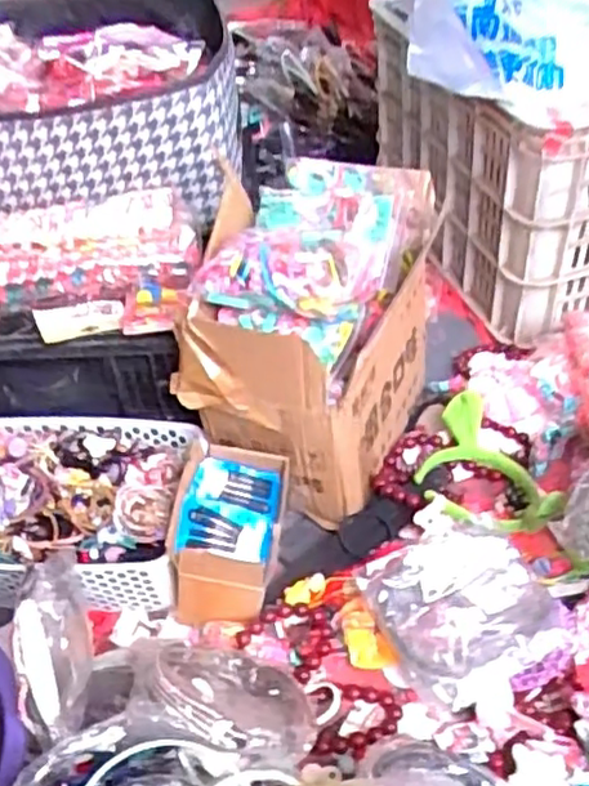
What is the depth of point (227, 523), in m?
0.725
